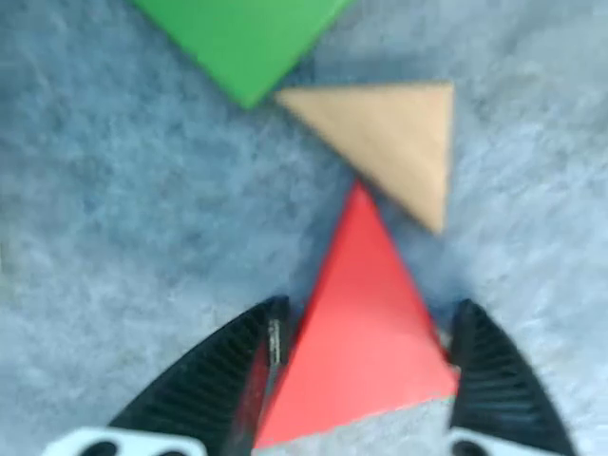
Input: Using depth, how far is pixel (457, 136) from the red triangle at (366, 332)? Use a full sentence.
Output: The Euclidean distance from pixel (457, 136) to the red triangle at (366, 332) measures 2.1 inches.
Input: Using depth, how far is the green square at (242, 32) from the tan triangle at (389, 142)? Use a full sentence.
Output: The Euclidean distance from the green square at (242, 32) to the tan triangle at (389, 142) measures 1.4 inches.
Input: Using depth, how far is pixel (96, 297) from pixel (351, 165)? Use a full sentence.
Output: The Euclidean distance from pixel (96, 297) to pixel (351, 165) measures 3.2 inches.
Input: Using depth, how far is pixel (424, 91) from pixel (82, 292)? Use a full sentence.
Output: The Euclidean distance from pixel (424, 91) to pixel (82, 292) measures 4.1 inches.
Input: Using depth, how far is pixel (584, 377) from pixel (53, 174)? Use a full sentence.
Output: The Euclidean distance from pixel (584, 377) to pixel (53, 174) measures 6.1 inches.
Input: Find the distance between pixel (584, 377) and the camera. Use a full sentence.
Output: Seen from the camera, pixel (584, 377) lies at a depth of 4.9 inches.
Input: Which has more distance from the camera: the red triangle at (366, 332) or the tan triangle at (389, 142)? Use a full sentence.
Output: Looking at the tan triangle at (389, 142) and the red triangle at (366, 332), the one further back is the red triangle.
Input: Of pixel (96, 297) and pixel (424, 91), which has the smaller depth? Use a full sentence.
Output: Comparing how far pixel (96, 297) and pixel (424, 91) are from the camera, the nearer is pixel (424, 91).
